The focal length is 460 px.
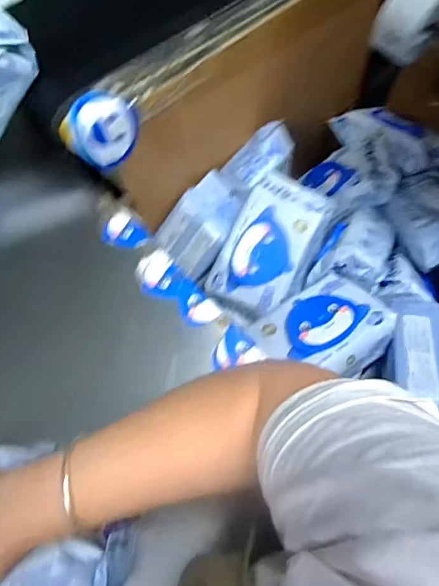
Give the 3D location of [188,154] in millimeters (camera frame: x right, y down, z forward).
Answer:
(-45, -210, 658)

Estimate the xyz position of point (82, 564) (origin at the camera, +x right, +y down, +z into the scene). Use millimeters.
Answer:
(-94, 184, 355)

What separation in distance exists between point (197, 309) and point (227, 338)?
0.151 ft

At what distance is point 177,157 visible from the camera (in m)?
0.650

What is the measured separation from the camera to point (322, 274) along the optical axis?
0.626m

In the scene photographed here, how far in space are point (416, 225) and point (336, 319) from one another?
211 mm

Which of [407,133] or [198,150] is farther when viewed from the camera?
[407,133]

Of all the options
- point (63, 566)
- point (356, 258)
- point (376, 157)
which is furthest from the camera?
point (376, 157)

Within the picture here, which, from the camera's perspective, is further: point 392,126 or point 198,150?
point 392,126

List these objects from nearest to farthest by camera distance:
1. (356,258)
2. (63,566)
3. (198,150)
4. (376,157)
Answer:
(63,566), (356,258), (198,150), (376,157)

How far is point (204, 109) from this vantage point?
1.990 ft

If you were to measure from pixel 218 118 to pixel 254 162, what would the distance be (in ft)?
0.270

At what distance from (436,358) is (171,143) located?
435 millimetres

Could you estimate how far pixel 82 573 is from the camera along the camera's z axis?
13.91 inches

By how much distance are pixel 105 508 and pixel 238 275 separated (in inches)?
13.64

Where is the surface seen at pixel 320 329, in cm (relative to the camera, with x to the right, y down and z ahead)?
(12.1, 3.7, 55.2)

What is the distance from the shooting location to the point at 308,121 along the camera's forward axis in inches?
33.13

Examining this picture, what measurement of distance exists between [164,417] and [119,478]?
0.047 m

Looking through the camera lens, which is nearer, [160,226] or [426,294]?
[426,294]

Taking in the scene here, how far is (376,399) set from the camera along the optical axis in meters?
0.273

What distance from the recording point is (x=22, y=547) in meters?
0.329

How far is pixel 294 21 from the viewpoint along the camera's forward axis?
0.575 metres

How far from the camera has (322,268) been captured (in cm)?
63.9
